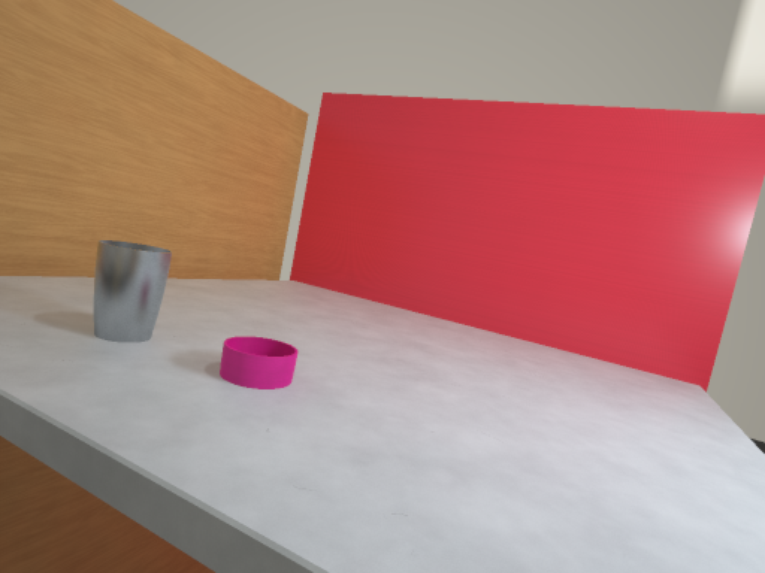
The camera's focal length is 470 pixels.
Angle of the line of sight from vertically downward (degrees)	85°
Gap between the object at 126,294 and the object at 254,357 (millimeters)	93 millimeters
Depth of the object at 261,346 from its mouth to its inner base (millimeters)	24 millimeters
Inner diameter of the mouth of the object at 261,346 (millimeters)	61 millimeters
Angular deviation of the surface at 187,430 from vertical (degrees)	90°
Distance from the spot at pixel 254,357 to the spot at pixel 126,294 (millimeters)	149 millimeters
